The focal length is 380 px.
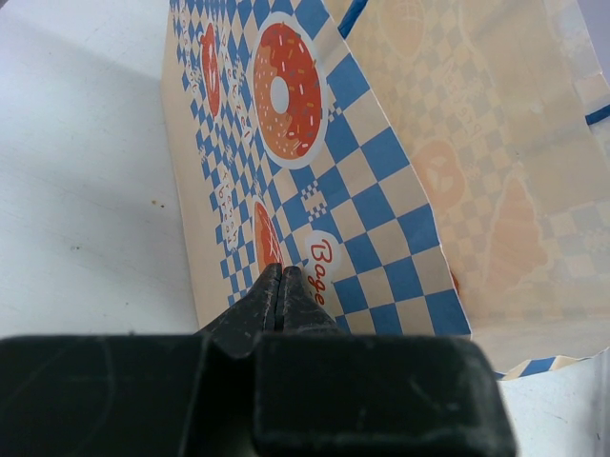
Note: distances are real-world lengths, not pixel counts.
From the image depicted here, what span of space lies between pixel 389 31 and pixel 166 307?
293mm

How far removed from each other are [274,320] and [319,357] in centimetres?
5.9

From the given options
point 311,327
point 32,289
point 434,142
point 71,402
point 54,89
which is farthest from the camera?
point 54,89

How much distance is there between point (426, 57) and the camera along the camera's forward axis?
256 millimetres

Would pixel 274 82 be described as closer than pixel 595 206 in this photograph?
Yes

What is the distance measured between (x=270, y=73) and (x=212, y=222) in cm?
13.8

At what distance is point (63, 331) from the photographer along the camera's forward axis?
298 millimetres

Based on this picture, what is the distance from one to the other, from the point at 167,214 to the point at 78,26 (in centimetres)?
20.7

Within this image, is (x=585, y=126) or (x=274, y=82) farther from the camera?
(x=585, y=126)

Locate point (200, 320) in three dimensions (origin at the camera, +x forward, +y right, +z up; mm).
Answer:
(333, -86, -79)

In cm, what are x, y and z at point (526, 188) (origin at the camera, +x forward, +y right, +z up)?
(20.7, 12.8, 2.4)

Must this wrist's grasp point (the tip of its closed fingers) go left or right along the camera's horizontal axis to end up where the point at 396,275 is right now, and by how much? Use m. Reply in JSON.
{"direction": "right", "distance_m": 0.034}

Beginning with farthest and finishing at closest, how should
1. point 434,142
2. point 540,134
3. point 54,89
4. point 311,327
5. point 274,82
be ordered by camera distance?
1. point 54,89
2. point 434,142
3. point 540,134
4. point 274,82
5. point 311,327

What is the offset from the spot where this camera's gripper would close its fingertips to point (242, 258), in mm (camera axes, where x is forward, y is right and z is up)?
(67, -26, 2)

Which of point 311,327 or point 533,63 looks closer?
point 311,327

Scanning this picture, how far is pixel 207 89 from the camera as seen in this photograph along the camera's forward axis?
0.760ft

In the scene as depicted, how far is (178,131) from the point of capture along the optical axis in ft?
1.058

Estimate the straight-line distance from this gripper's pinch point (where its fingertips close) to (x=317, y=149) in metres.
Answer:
0.051

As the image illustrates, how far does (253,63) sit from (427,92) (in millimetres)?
154

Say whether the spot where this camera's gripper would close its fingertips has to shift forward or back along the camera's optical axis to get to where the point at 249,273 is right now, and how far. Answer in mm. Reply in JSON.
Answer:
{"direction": "forward", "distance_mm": 59}

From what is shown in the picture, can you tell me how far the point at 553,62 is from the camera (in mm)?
181

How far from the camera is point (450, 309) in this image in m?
0.097

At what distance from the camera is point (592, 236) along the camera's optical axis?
0.602 ft

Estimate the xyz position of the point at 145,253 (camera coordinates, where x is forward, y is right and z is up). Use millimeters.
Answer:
(336, -137, -19)

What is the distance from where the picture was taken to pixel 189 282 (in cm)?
34.5

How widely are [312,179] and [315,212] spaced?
1.2cm

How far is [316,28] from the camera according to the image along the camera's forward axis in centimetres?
11.4
